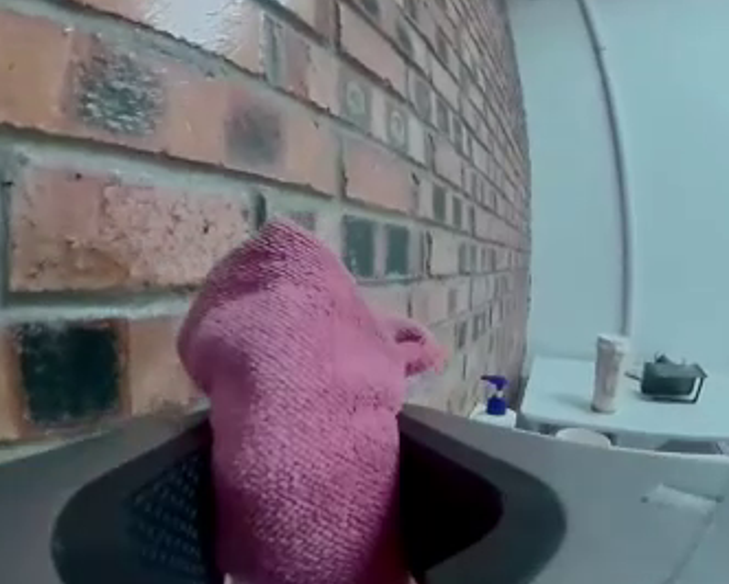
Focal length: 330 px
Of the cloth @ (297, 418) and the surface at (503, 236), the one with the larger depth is the surface at (503, 236).
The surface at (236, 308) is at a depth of 75 millimetres.
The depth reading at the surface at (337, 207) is 230 millimetres.
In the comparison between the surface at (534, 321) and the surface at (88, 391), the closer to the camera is the surface at (88, 391).
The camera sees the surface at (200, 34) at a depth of 122 millimetres.
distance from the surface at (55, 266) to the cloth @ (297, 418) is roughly 107 millimetres
